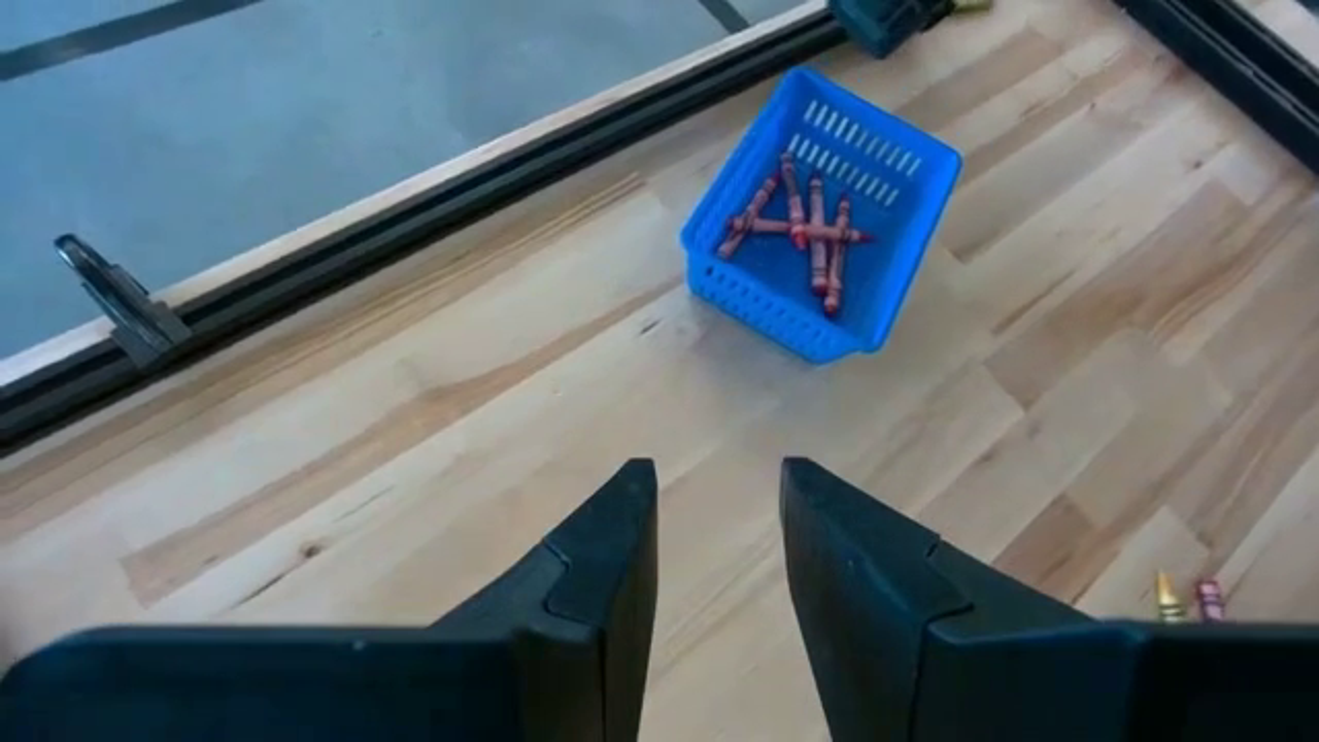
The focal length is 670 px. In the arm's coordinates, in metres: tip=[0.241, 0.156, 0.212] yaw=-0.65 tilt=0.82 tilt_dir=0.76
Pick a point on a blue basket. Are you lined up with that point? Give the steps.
Blue basket: at (876, 157)
Going straight down, the gripper lands at: (609, 627)
Error right in the image ≈ 0.151 m
Error up in the image ≈ 0.267 m
Image right, in the arm's axes = (cos(yaw), sin(yaw)) = (cos(-0.65), sin(-0.65)) = (0.796, -0.605)
Image up, in the arm's axes = (-sin(yaw), cos(yaw)) = (0.605, 0.796)
Move = error right × image right + error up × image up = 0.151 × (0.796, -0.605) + 0.267 × (0.605, 0.796) = (0.282, 0.121) m
Target = tip + move = (0.241, 0.156) + (0.282, 0.121) = (0.523, 0.277) m
Distance to move = √(0.282² + 0.121²) = 0.307 m
Lined up (within 0.02 m)? 0.307 ≥ 0.02, so no
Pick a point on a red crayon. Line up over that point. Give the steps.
Red crayon: at (786, 157)
Going straight down, the gripper lands at: (609, 627)
Error right in the image ≈ 0.102 m
Error up in the image ≈ 0.282 m
Image right, in the arm's axes = (cos(yaw), sin(yaw)) = (cos(-0.65), sin(-0.65)) = (0.796, -0.605)
Image up, in the arm's axes = (-sin(yaw), cos(yaw)) = (0.605, 0.796)
Move = error right × image right + error up × image up = 0.102 × (0.796, -0.605) + 0.282 × (0.605, 0.796) = (0.252, 0.163) m
Target = tip + move = (0.241, 0.156) + (0.252, 0.163) = (0.493, 0.319) m
Distance to move = √(0.252² + 0.163²) = 0.300 m
Already lined up (within 0.02 m)? 0.300 ≥ 0.02, so no
